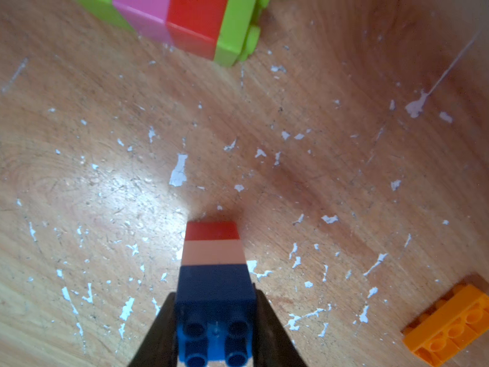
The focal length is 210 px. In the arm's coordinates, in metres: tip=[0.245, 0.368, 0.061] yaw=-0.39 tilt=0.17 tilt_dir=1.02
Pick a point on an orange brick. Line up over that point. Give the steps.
Orange brick: at (445, 329)
Spot straight below the gripper: (216, 302)
Gap right in the picture ≈ 0.174 m
Gap up in the picture ≈ -0.067 m
Picture right, in the arm's axes = (cos(yaw), sin(yaw)) = (cos(-0.39), sin(-0.39)) = (0.925, -0.380)
Picture up, in the arm's axes = (-sin(yaw), cos(yaw)) = (0.380, 0.925)
Move = gap right × picture right + gap up × picture up = 0.174 × (0.925, -0.380) + (-0.067) × (0.380, 0.925) = (0.135, -0.128) m
Target = tip + move = (0.245, 0.368) + (0.135, -0.128) = (0.380, 0.240) m
Length of the move = √(0.135² + (-0.128)²) = 0.186 m
Lined up before the move (within 0.02 m)? 0.186 ≥ 0.02, so no
